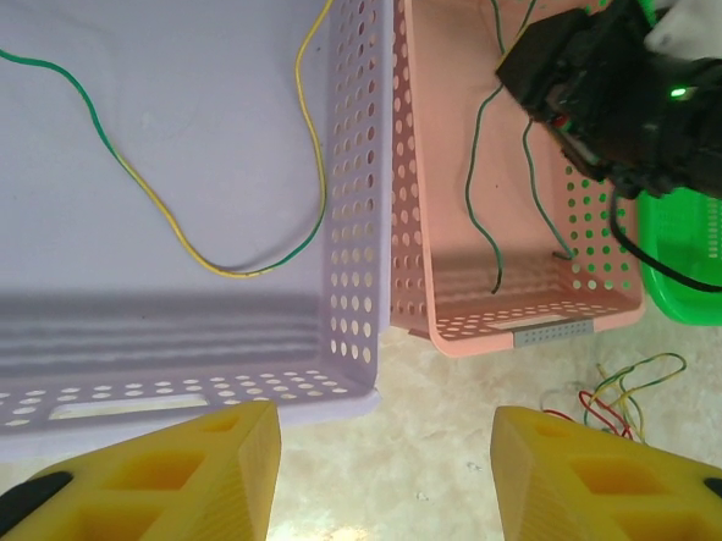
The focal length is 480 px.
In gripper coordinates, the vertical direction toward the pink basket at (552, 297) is down.
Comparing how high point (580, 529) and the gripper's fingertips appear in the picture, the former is lower.
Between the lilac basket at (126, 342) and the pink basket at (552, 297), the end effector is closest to the lilac basket.
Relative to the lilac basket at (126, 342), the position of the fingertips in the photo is lower.
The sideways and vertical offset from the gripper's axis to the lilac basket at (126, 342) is 15.4 cm left and 10.0 cm down.
